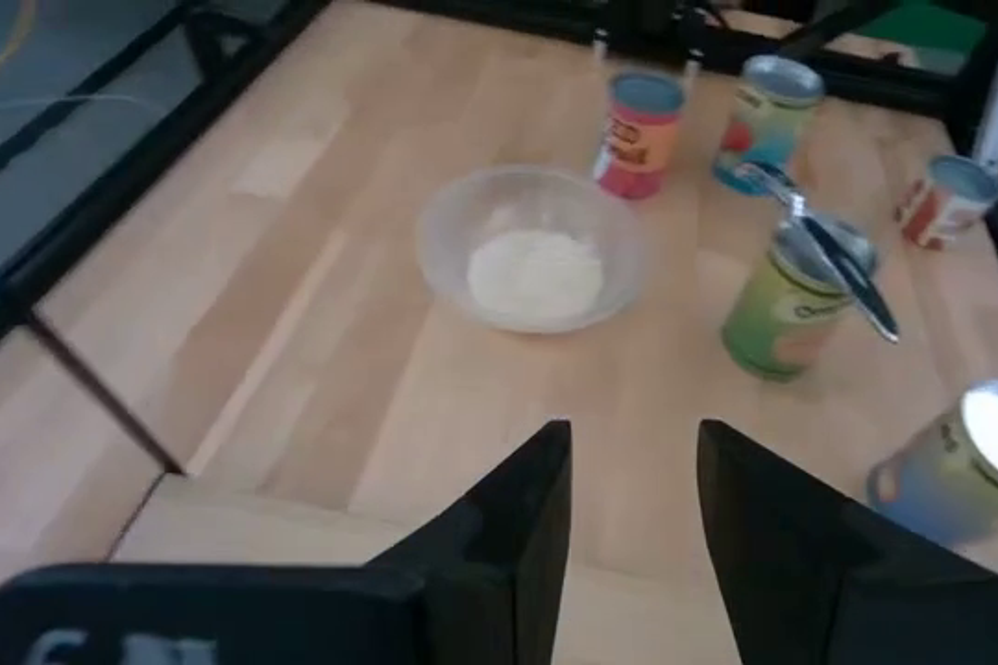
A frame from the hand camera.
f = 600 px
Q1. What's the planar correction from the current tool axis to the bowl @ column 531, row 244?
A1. left by 4.6 centimeters, then down by 3.3 centimeters

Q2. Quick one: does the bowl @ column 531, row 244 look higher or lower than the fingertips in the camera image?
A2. higher

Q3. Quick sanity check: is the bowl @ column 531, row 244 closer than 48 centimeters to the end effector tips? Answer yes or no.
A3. yes

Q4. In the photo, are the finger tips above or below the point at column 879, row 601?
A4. above

